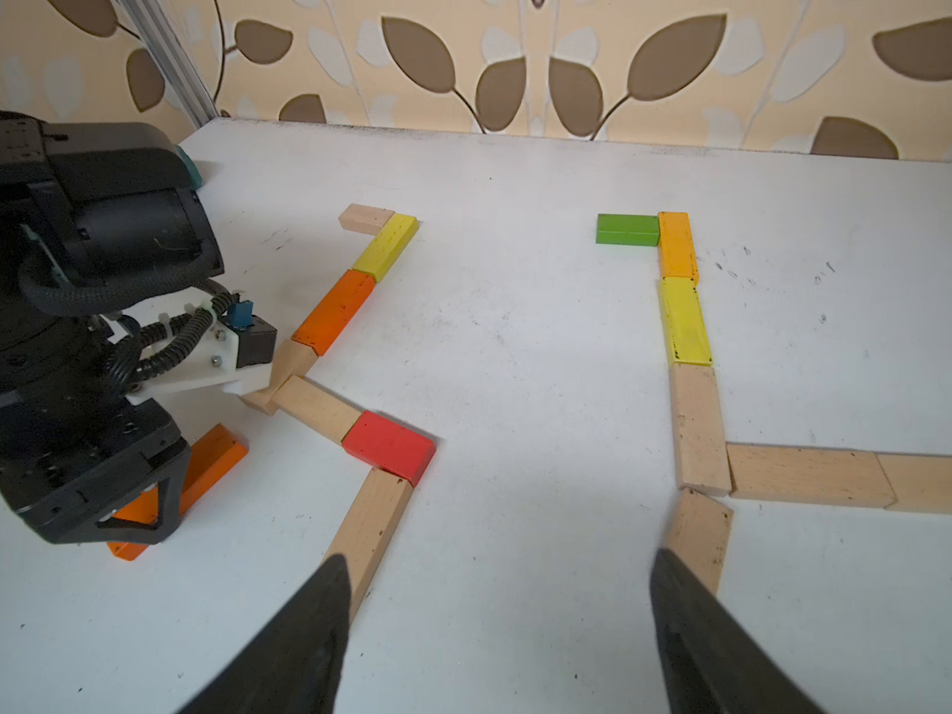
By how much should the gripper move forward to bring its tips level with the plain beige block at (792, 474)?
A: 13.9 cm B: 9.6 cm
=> A
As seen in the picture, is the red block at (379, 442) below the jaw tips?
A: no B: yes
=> A
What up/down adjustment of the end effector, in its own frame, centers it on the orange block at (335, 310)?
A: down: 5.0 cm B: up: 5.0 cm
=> A
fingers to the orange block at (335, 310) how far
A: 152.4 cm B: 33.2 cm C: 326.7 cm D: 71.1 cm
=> B
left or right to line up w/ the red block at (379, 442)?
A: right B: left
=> B
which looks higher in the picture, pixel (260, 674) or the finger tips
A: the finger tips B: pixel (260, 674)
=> A
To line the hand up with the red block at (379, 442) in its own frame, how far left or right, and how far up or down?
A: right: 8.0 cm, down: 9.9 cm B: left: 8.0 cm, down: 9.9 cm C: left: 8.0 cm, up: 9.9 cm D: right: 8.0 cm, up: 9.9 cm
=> B
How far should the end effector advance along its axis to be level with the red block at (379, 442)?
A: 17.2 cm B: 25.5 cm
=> A
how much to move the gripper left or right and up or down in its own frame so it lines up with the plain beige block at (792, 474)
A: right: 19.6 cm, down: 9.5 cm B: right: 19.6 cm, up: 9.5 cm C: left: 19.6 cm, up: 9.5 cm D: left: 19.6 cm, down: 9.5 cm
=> A
